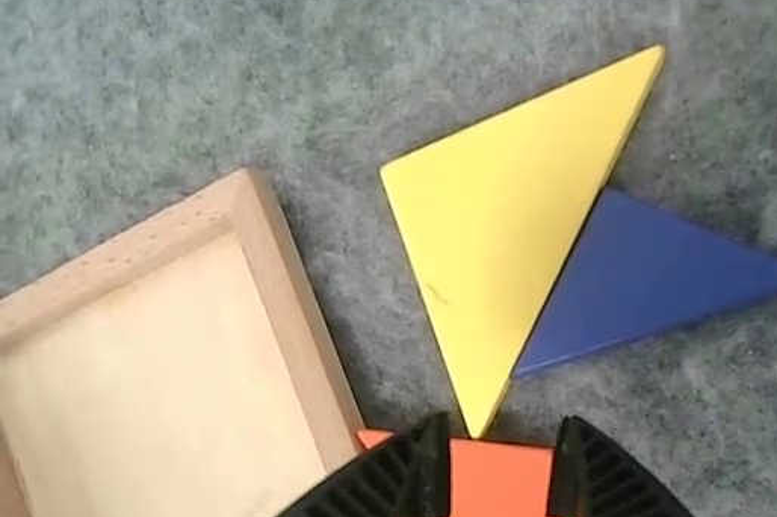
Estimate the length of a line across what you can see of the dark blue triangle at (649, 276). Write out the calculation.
Actual size ≈ 3.1 cm
Edge pixels: (622, 193), (666, 329)
Size in the image = sqrt((666 - 622)^2 + (329 - 193)^2) = 143 px
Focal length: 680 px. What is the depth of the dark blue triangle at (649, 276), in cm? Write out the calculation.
Distance = focal length * actual size / size in the image = 680 * 3.1 / 143 = 14.7 cm
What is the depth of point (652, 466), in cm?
15.8
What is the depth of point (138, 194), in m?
0.193
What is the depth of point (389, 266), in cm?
17.3
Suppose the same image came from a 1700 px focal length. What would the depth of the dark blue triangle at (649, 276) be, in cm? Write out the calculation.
Distance = focal length * actual size / size in the image = 1700 * 3.1 / 143 = 36.9 cm
